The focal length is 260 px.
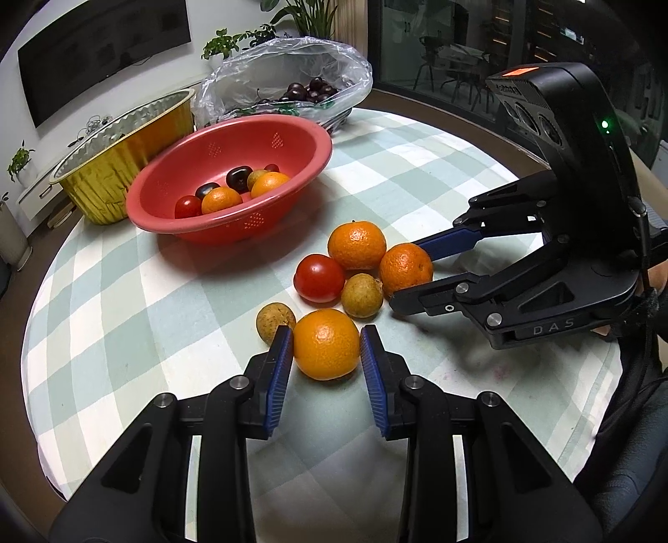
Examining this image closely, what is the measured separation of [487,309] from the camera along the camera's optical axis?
0.101 m

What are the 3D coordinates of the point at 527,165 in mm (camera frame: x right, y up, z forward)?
(1383, 700, 1262)

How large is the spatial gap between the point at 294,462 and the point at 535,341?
13.4 centimetres

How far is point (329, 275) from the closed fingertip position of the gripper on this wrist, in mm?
40

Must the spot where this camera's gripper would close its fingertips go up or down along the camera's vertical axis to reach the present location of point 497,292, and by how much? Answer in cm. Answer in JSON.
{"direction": "up", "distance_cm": 2.3}

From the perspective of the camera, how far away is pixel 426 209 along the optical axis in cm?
23.2

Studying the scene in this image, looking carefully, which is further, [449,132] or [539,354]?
[449,132]

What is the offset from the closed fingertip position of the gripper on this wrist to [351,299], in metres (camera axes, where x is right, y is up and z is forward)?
(0.016, 0.016, 0.023)

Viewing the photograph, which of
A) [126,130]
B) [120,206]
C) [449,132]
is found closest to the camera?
[120,206]

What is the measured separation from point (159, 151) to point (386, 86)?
103.07 inches

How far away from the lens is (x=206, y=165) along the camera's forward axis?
0.264m

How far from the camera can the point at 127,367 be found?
0.139 metres

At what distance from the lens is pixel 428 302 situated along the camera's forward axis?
0.134 m

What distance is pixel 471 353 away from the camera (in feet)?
0.474

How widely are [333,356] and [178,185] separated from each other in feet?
0.809

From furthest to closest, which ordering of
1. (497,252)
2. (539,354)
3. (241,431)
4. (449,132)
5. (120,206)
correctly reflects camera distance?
(449,132) → (120,206) → (497,252) → (539,354) → (241,431)

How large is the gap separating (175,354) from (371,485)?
148 mm

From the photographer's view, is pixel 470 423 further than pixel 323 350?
No

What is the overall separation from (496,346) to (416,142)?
1.066 ft

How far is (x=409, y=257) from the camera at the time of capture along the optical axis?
154mm

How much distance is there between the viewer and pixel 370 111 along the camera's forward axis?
16.41 inches

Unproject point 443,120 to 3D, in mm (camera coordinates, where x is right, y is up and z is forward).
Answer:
(909, 1135, 1610)

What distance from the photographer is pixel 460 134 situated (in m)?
1.461

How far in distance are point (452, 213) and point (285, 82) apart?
0.360 metres

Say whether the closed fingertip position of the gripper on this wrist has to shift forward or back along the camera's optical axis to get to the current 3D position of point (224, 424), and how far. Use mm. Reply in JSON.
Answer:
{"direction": "back", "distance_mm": 74}

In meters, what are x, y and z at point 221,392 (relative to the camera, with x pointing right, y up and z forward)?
(-0.033, -0.040, 0.070)
